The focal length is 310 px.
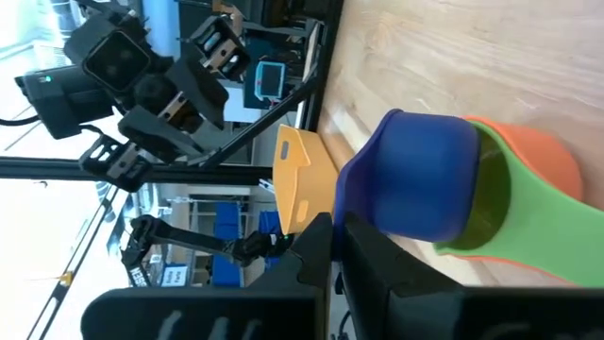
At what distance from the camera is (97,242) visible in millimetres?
3371

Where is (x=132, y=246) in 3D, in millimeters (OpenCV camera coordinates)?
(-399, 175, 712)

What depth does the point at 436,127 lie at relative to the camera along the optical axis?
0.152 meters

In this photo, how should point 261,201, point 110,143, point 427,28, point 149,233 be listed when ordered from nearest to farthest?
point 110,143, point 427,28, point 149,233, point 261,201

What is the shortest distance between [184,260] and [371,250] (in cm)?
372.6

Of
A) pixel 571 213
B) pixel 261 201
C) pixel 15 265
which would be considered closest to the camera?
pixel 571 213

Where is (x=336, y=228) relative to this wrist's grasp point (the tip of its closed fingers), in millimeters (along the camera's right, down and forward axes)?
(0, -1, -15)

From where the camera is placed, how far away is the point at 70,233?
3.345 metres

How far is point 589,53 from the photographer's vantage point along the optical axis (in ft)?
0.538

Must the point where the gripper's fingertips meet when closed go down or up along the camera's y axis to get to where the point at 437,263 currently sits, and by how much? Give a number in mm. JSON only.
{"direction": "down", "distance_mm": 65}

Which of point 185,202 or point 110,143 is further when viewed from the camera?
point 185,202

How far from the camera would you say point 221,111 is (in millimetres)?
274

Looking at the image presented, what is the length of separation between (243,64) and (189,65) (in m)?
0.064

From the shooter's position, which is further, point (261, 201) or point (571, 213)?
point (261, 201)

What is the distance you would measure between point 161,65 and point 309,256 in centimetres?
27.5

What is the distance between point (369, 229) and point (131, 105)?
0.888 ft

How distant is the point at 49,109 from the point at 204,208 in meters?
3.967

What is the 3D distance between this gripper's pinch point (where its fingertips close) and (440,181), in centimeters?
6.1

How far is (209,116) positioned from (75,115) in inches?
5.89

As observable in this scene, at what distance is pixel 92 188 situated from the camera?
12.005ft

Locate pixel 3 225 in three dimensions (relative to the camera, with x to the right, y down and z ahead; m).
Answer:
(-2.677, 0.475, 2.716)

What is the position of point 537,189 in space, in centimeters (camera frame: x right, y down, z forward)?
(10.4, 0.8, 13.4)

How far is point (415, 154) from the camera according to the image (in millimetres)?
145

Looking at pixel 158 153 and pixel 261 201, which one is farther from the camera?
pixel 261 201

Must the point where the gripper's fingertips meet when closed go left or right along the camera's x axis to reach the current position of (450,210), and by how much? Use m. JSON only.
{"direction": "right", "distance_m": 0.057}

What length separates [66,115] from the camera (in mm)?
290

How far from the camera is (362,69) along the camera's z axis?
0.437m
